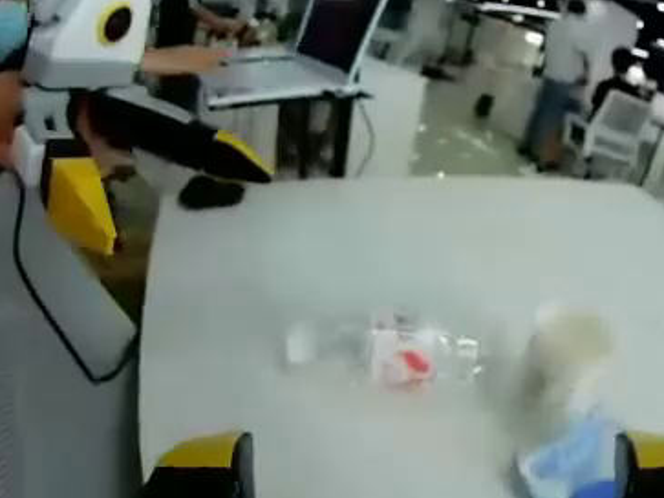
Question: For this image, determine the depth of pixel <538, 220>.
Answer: Estimated at 0.589 m.

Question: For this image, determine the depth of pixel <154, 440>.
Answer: Estimated at 0.245 m.

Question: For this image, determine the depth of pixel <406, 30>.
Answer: Estimated at 4.691 m.

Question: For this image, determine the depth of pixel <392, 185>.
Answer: Estimated at 0.646 m.

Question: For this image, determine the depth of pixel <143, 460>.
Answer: Estimated at 0.229 m.

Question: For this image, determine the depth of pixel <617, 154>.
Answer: Estimated at 2.267 m.

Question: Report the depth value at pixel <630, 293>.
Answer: The camera is 0.423 m from pixel <630, 293>.

